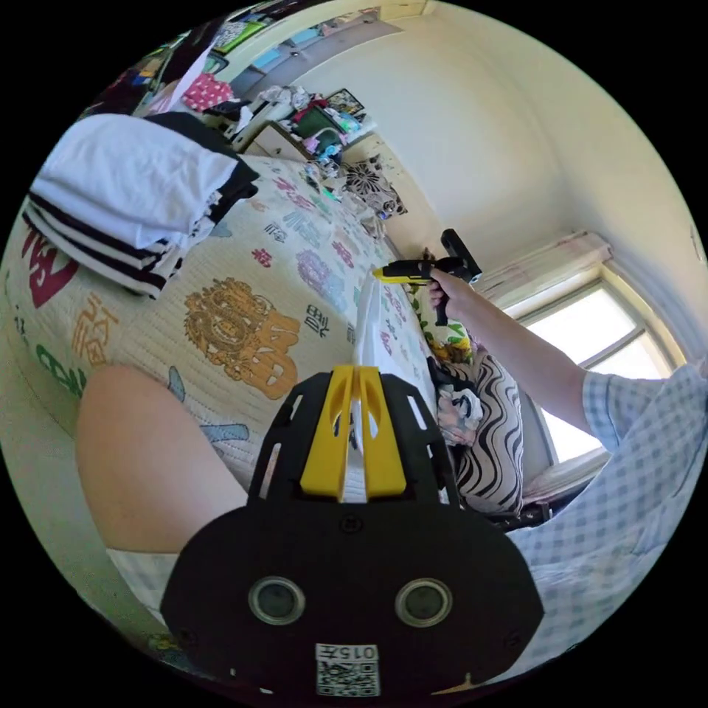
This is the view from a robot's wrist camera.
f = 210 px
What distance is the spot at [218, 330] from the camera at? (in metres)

Around 0.234m.

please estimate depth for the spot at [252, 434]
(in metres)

Around 0.227m.

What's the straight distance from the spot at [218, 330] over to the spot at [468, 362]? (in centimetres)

Around 164.0cm.

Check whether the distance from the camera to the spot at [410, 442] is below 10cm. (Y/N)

Y.

